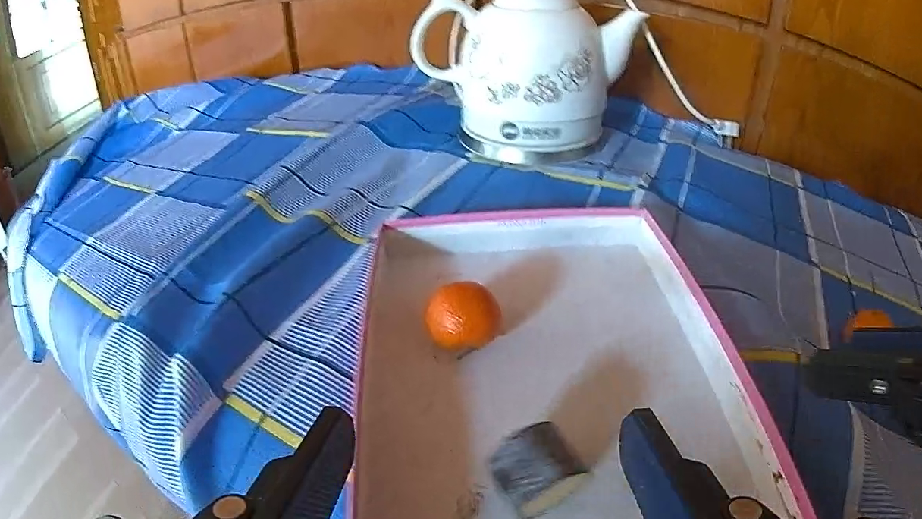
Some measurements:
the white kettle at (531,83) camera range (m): 0.386
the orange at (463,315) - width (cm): 4.0
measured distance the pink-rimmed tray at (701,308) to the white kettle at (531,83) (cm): 25.4
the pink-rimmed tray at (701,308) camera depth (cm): 24.5
